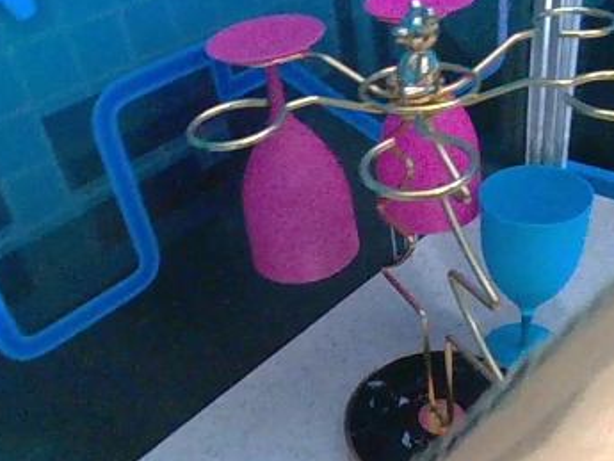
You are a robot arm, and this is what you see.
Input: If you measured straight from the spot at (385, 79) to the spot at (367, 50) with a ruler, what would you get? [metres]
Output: Somewhere around 0.225 m.
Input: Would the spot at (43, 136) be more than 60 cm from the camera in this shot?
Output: nope
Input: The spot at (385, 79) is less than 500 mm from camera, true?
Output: yep
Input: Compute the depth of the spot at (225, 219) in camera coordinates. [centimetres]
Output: Around 56.4 cm.
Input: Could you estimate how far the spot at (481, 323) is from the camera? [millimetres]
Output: Somewhere near 647 mm.
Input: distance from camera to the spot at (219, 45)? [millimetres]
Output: It's 446 mm away.
